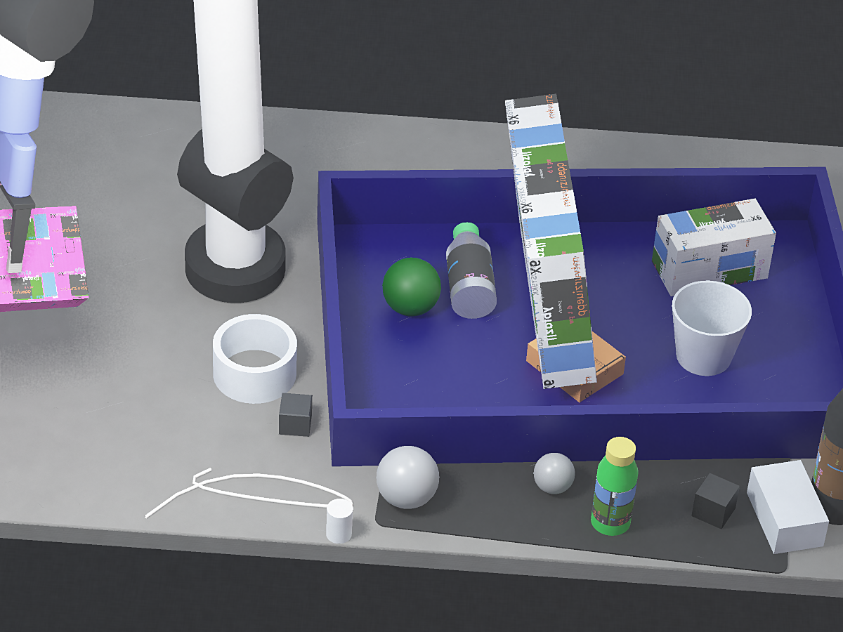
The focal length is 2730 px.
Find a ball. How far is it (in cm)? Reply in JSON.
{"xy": [554, 473], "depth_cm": 289.9}
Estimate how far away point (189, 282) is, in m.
3.143
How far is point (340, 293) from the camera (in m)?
3.138
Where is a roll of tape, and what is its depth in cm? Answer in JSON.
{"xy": [254, 378], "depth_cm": 298.1}
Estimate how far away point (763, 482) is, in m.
2.902
